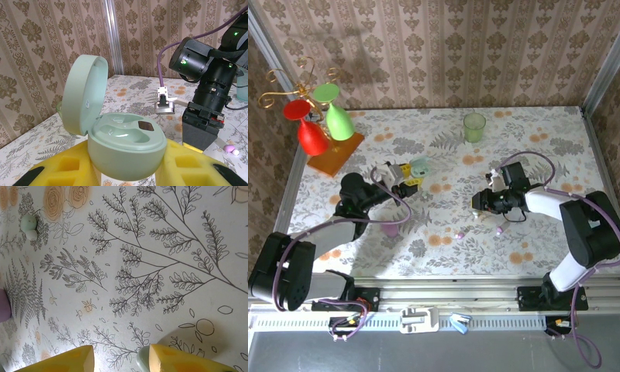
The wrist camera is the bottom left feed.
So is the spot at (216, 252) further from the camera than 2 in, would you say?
yes

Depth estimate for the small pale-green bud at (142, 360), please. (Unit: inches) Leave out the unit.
4.5

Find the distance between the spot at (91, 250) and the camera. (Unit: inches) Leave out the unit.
5.8

